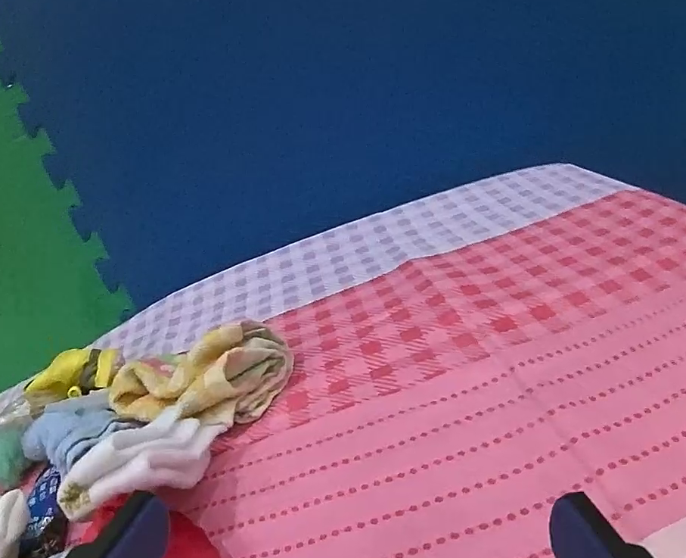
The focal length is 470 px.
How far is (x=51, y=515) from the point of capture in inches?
8.55

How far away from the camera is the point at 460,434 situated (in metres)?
0.19

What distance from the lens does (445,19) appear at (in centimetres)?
45.1

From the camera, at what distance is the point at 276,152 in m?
0.49

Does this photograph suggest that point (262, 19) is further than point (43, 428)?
Yes

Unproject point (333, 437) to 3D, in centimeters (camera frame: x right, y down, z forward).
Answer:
(-0.5, 7.9, 22.2)

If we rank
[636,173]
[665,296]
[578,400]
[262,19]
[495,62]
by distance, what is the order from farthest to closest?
[636,173], [495,62], [262,19], [665,296], [578,400]

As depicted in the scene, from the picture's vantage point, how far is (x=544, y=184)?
1.490ft

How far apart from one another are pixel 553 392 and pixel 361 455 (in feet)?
0.31

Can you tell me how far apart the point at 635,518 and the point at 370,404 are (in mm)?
145

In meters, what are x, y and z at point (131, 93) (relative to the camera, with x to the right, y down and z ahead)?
(-0.229, -0.212, 0.445)

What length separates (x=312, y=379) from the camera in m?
0.27

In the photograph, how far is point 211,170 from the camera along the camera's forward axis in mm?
492

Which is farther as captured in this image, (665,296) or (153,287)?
(153,287)

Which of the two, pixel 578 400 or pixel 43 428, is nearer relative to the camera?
pixel 578 400

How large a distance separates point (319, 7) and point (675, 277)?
16.41 inches

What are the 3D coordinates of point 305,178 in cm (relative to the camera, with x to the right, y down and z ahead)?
(-4.2, -11.2, 50.6)

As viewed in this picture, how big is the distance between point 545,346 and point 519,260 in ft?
0.38

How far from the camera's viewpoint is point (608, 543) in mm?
71

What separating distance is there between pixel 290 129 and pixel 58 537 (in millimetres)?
432

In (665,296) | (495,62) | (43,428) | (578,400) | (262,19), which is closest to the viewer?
(578,400)

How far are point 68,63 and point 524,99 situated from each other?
0.52 metres

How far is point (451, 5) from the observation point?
0.45 meters
